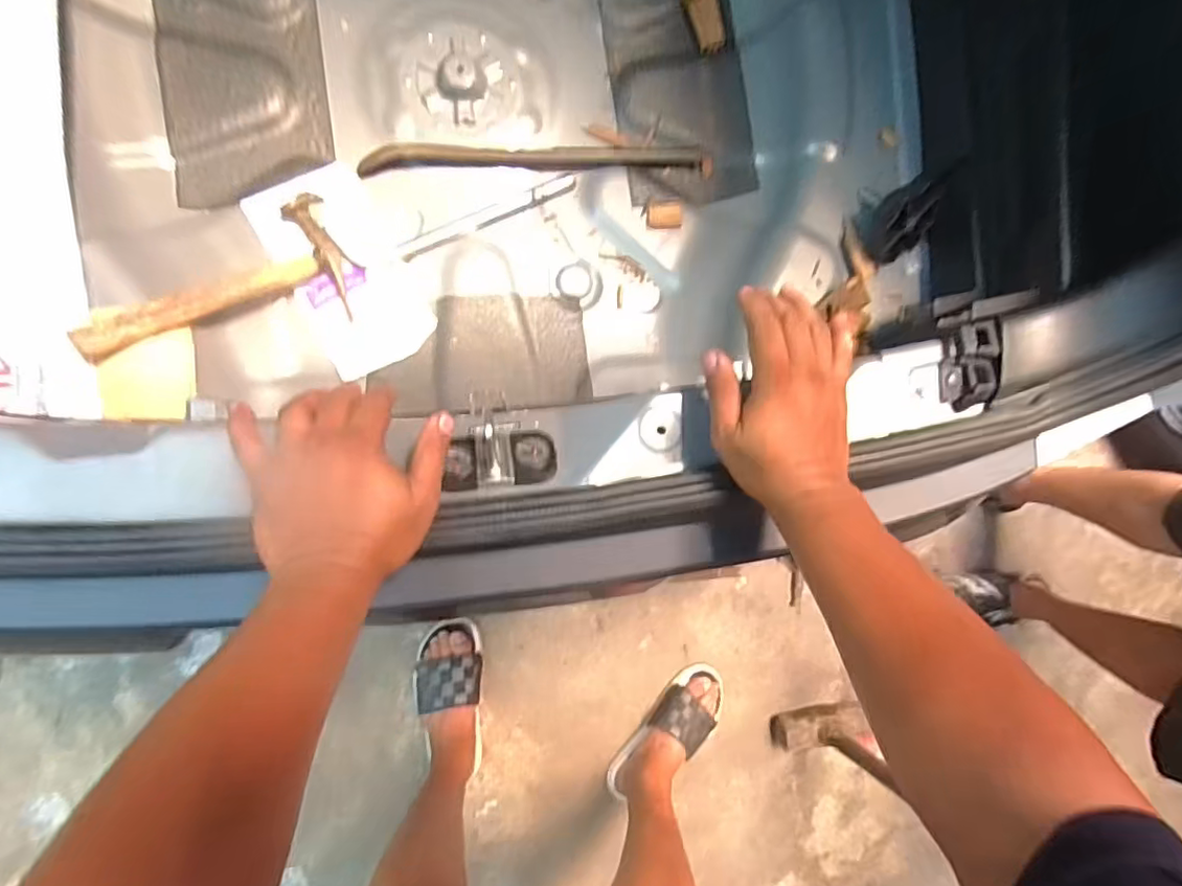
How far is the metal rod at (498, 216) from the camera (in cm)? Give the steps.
Opposite edges: (400, 254), (577, 178)
Physical span parallel to the image plane ≈ 21.1 cm
Apparent span = √((577 − 400)² + (254 − 178)²) = 193 px
Focal length ≈ 610 px
Depth = focal length × physical span / apparent span = 610 × 21.1 / 193 = 66.7 cm
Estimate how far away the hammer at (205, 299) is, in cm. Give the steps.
Opposite edges: (74, 348), (321, 202)
Physical span parallel to the image plane ≈ 26.9 cm
Apparent span = √((321 − 74)² + (348 − 202)²) = 287 px
Depth = focal length × physical span / apparent span = 610 × 26.9 / 287 = 57.2 cm
